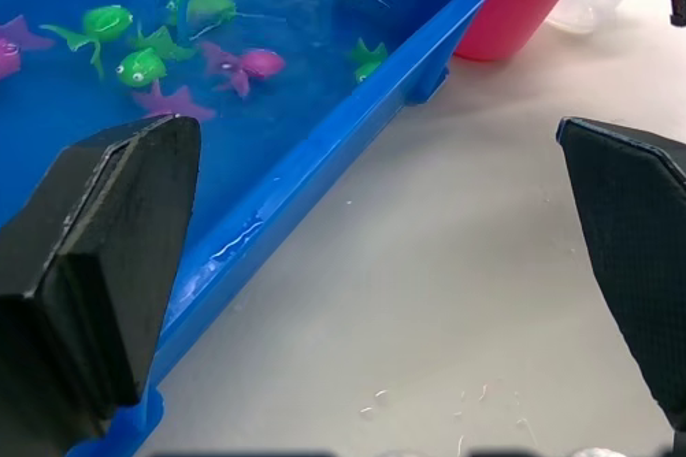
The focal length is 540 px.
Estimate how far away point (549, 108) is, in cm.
33.2
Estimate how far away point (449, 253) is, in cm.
24.2
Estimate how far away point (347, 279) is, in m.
0.219
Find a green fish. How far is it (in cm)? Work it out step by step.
Location: (140, 66)
Opposite edges: (121, 80), (159, 58)
Span in the image = √((159 - 121)² + (80 - 58)²) = 44 px
Actual span ≈ 1.8 cm
Distance = focal length · actual span / span in the image = 540 · 1.8 / 44 = 22.1 cm
